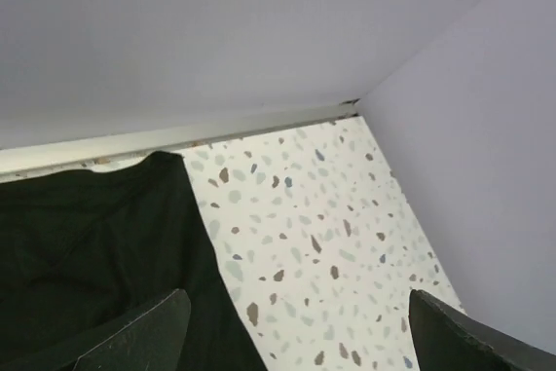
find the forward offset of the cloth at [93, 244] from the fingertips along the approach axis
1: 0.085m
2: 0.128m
2

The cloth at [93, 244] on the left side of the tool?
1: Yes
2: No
1

